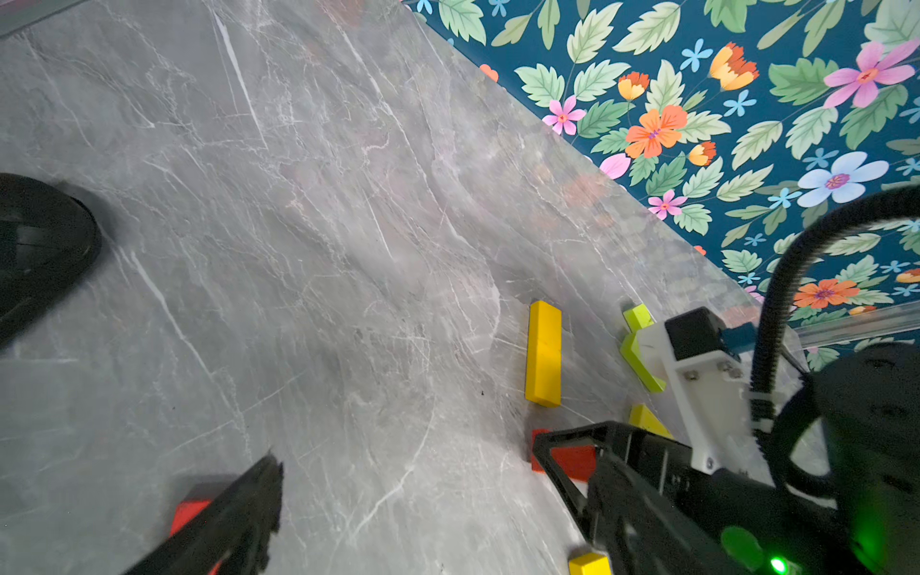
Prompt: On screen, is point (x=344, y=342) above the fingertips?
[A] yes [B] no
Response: A

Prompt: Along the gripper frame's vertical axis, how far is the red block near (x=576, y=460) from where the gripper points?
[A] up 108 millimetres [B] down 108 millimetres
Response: B

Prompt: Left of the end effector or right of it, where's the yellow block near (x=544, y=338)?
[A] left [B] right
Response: B

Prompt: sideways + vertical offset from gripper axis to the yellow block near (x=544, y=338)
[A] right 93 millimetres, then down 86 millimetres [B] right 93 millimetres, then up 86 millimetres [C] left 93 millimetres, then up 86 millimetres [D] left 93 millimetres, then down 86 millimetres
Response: A

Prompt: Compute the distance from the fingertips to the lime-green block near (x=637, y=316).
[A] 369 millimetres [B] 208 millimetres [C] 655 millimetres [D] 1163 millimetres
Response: A

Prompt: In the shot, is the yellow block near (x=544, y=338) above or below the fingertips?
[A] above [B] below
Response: A

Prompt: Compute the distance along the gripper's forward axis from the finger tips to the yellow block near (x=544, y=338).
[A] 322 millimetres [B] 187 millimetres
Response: B

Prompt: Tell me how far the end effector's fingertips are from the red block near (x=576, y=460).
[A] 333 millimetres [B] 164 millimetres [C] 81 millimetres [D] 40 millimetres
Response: B

